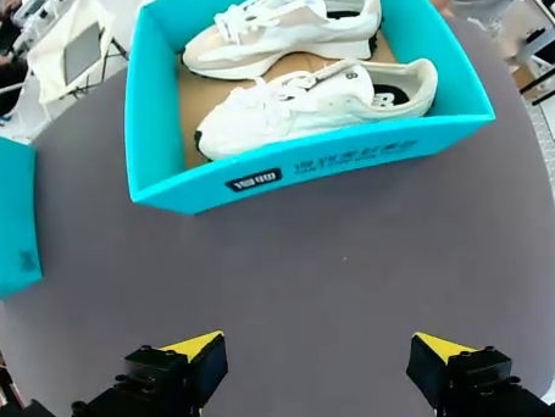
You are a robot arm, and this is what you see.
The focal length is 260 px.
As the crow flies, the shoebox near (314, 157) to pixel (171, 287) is 26.2 cm.
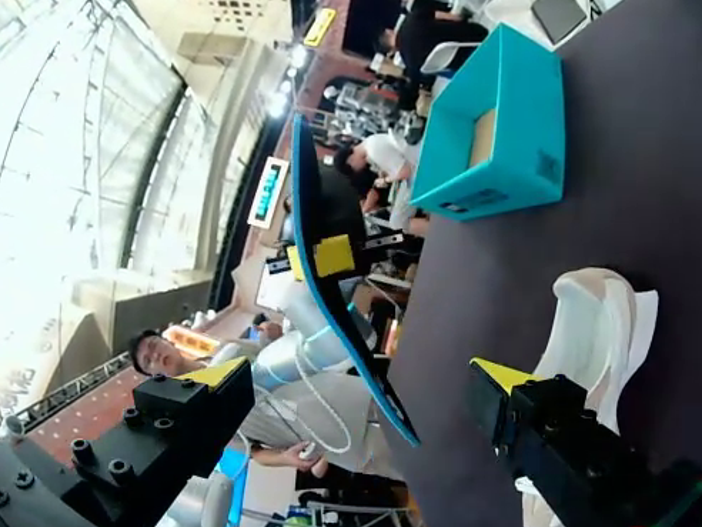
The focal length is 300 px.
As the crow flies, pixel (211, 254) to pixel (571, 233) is 744.4 cm.
